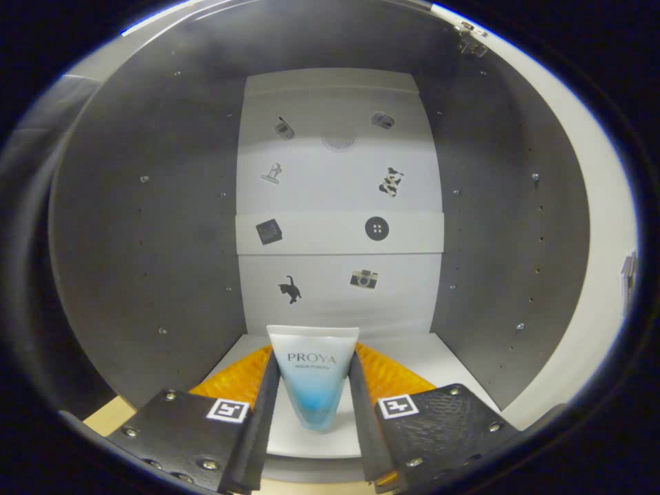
> Based on this photo, what's the distance between the point located at <268, 232> and the back panel located at <339, 199>?
about 5.2 inches
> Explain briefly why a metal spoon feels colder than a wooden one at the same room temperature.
Metal conducts heat away from your hand faster than wood does.
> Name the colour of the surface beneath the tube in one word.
White
> Estimate how far from the lens the back panel located at <339, 199> is.
about 14.1 inches
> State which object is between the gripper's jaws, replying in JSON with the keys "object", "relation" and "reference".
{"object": "white and blue tube", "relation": "between", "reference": "gripper jaws"}
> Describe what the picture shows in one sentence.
A gripper with dark and orange fingers is at a white and blue PROYA tube inside a dark-sided enclosure, whose pale back panel carries small pictures such as a camera, a button and a black cat.
> distance camera the black cat located at <290, 289>
about 14.6 inches
